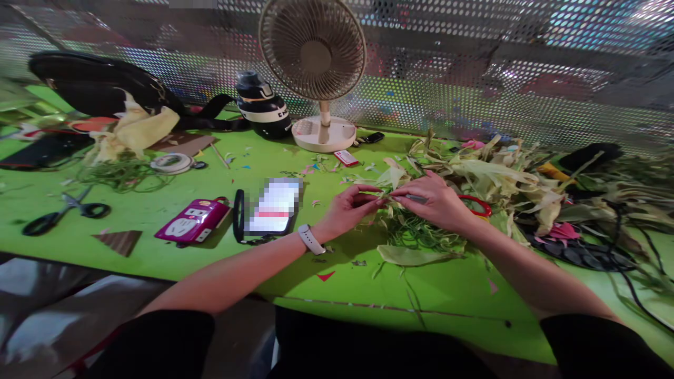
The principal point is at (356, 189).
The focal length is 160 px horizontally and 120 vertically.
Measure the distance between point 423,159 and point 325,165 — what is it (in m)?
0.281

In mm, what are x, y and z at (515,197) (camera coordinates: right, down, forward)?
(400, 27, 414)

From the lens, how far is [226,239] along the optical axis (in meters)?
0.303

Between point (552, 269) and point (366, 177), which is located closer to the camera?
point (552, 269)

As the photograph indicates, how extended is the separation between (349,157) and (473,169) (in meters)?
0.291

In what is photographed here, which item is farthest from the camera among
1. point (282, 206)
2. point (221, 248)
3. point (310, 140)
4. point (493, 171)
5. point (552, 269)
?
point (310, 140)

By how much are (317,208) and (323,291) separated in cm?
19.0

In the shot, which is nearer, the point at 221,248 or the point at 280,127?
the point at 221,248

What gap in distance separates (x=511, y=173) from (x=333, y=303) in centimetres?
44.7

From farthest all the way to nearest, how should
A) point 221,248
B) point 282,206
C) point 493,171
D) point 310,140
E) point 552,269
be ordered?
point 310,140
point 282,206
point 493,171
point 221,248
point 552,269

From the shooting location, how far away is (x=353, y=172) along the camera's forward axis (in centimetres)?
43.1

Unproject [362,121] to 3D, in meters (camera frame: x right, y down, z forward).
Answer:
(0.021, -0.303, 0.555)

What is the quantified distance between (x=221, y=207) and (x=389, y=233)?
33.7 cm

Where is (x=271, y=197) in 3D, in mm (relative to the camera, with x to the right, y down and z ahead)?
(-209, 25, 407)

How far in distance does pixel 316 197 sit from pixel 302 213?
0.058 metres

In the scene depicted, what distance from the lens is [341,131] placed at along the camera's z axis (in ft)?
1.582

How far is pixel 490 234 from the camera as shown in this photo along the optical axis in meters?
0.216

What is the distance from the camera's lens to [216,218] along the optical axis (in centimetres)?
31.6

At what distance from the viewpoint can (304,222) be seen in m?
0.338

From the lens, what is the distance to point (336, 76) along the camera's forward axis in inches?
13.25

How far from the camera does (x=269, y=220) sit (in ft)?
1.085

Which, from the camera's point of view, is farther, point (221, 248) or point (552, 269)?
point (221, 248)

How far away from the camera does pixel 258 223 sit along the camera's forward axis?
1.070 feet
